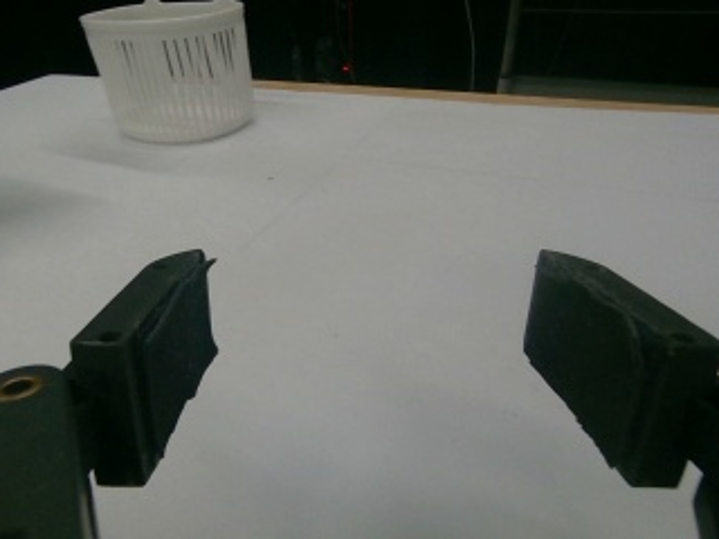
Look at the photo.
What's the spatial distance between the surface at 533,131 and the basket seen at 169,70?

279 millimeters

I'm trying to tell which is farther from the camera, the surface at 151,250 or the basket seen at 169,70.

the basket seen at 169,70

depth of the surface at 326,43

1884 millimeters

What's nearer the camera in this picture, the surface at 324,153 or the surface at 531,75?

the surface at 324,153

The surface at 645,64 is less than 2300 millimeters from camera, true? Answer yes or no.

yes

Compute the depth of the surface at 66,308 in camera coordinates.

224 millimeters

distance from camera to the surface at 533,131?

379 millimeters

